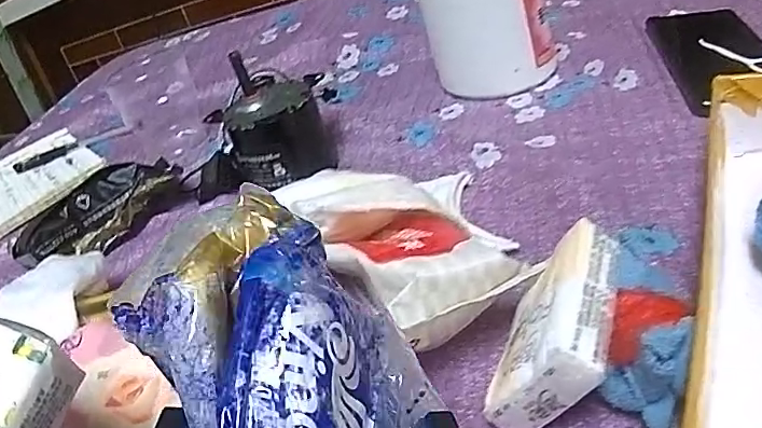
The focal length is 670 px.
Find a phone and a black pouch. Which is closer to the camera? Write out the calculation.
Phone: at (711, 54), depth ~ 35.6 cm
Black pouch: at (92, 210), depth ~ 42.1 cm
Depths: 35.6 < 42.1
Closer: phone
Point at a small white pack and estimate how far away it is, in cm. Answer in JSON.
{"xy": [555, 350], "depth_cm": 17.8}
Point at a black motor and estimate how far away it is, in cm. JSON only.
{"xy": [275, 135], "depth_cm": 37.6}
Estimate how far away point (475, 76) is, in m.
0.41
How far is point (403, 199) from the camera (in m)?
0.27
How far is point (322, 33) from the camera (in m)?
0.64
